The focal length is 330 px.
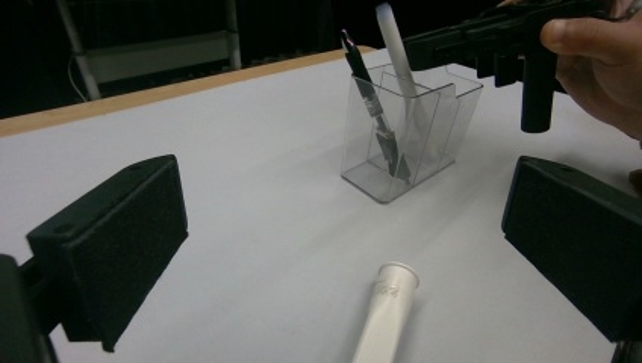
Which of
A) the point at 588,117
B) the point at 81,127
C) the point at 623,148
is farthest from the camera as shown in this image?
the point at 588,117

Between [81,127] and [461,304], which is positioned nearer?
[461,304]

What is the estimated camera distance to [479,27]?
24.9 centimetres

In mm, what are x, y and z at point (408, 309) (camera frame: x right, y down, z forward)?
(51, 75, 193)

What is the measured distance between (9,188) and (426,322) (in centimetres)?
35.8

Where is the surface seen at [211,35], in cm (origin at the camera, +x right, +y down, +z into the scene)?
(-59.7, -79.5, 177.7)

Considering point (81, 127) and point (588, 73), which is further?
point (81, 127)

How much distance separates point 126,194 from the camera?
6.2cm

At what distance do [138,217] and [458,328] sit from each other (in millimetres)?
204

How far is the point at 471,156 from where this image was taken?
0.373 meters

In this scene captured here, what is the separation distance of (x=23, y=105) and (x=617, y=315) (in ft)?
6.500

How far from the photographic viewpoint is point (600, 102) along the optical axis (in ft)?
0.904

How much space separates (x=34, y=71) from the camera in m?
1.382

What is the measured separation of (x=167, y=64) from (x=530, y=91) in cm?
180.1

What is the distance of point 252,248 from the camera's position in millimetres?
247

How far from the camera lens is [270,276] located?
228 millimetres

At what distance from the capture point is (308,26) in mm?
2676
